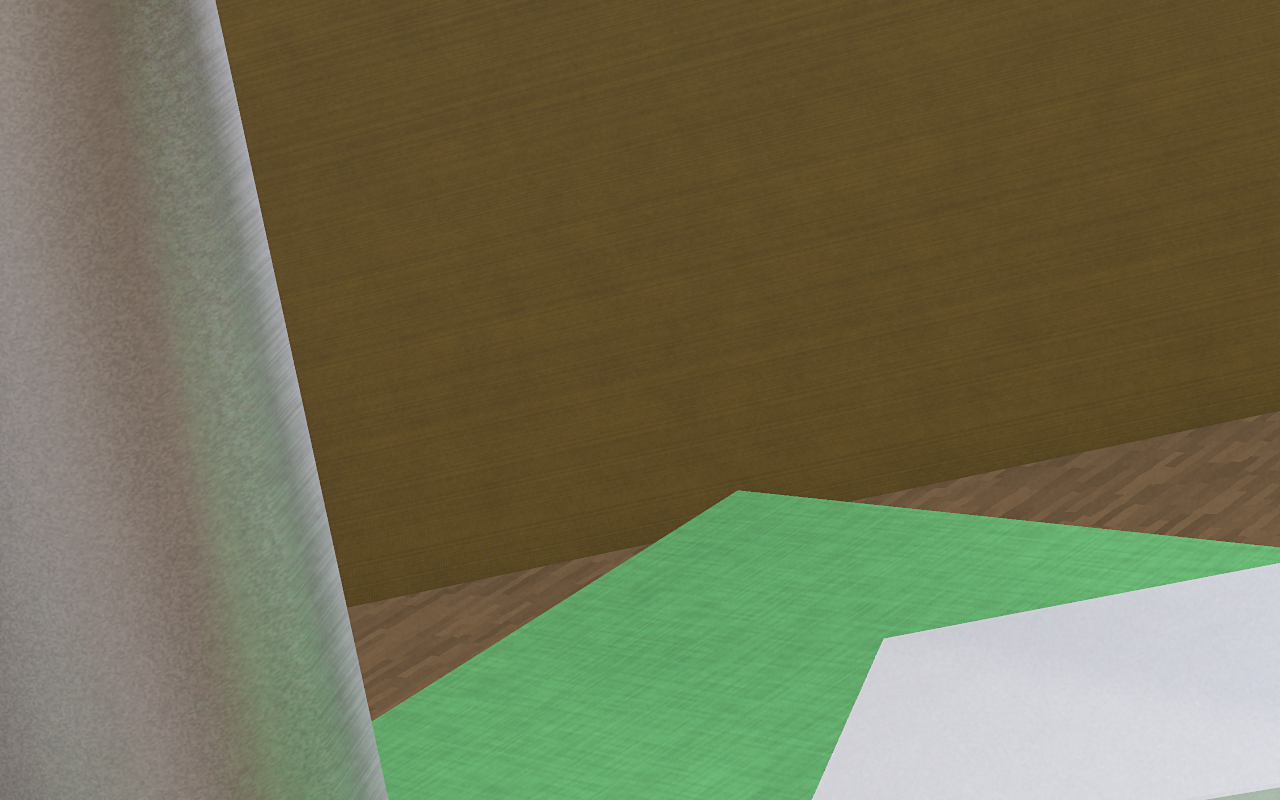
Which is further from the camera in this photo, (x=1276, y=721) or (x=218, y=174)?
(x=1276, y=721)

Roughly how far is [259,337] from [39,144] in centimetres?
4.9

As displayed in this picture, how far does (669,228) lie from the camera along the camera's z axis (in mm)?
3837

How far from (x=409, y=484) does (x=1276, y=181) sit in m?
1.08

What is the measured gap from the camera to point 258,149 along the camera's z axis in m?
3.93

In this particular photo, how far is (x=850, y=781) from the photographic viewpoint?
93.4 cm

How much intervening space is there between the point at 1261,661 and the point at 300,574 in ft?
1.56

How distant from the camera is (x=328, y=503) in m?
4.09

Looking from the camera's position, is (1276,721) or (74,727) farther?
(1276,721)

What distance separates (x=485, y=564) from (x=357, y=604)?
17.7cm

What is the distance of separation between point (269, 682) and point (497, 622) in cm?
343.8

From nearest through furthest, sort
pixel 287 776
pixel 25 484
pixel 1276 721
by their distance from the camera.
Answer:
pixel 25 484, pixel 287 776, pixel 1276 721

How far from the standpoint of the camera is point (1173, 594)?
979mm

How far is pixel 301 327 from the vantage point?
4.00 meters

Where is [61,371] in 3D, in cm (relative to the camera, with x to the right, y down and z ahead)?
(-7.8, -0.4, 46.5)

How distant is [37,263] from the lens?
46.0 centimetres

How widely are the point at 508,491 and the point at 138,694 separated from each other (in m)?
3.54

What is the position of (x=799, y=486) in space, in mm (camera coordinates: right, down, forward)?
(181, 98, 3920)

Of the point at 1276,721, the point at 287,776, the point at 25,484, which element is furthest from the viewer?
the point at 1276,721

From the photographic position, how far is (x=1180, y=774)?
2.869 feet

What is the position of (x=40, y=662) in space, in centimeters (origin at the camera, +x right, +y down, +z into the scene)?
(-8.3, 3.6, 47.7)

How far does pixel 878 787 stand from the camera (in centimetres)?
92.5
